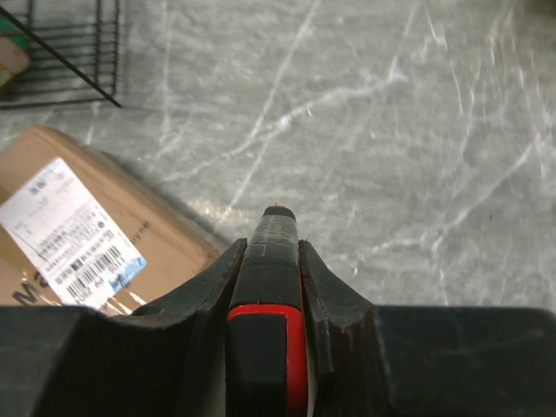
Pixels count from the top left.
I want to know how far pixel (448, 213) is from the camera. Roughly 0.368 m from the viewpoint.
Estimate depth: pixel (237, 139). Its depth is about 0.400 m.
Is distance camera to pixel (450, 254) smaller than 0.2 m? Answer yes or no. no
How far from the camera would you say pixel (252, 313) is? Depth: 0.082 m.
